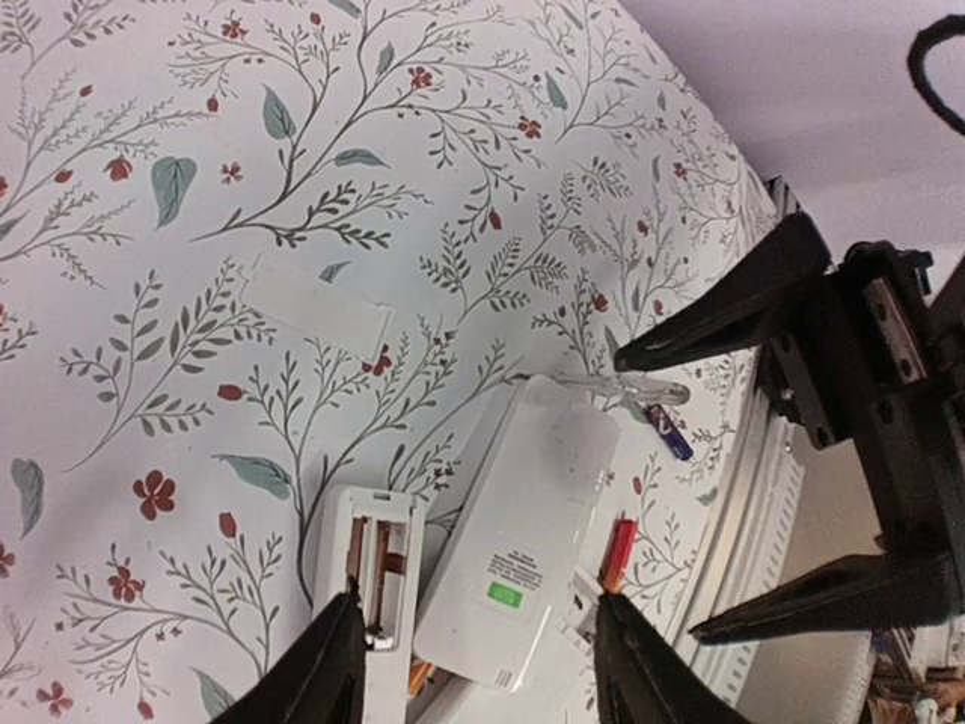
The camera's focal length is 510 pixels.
Horizontal alignment with the purple battery at (668, 430) requires moving which way, left or right? -> Right
How far does the hand need to go straight ahead to be even with the purple battery at (668, 430)? -> About 18.7 cm
